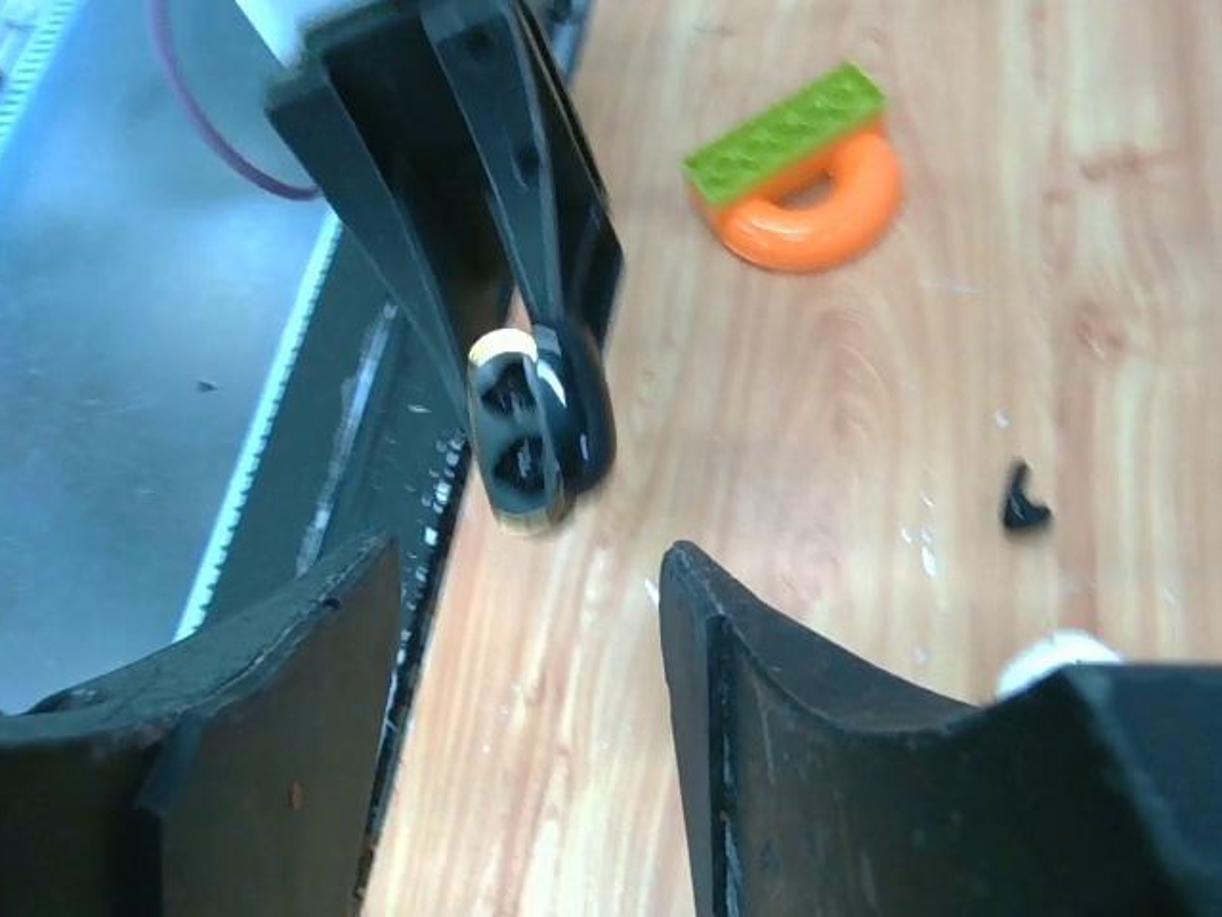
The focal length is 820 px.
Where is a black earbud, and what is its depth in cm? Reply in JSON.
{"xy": [537, 383], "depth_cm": 20.8}
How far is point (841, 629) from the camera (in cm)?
33.2
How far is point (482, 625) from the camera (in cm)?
37.7
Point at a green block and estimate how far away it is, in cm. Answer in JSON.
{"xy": [829, 109], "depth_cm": 39.3}
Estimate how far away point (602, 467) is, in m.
0.212
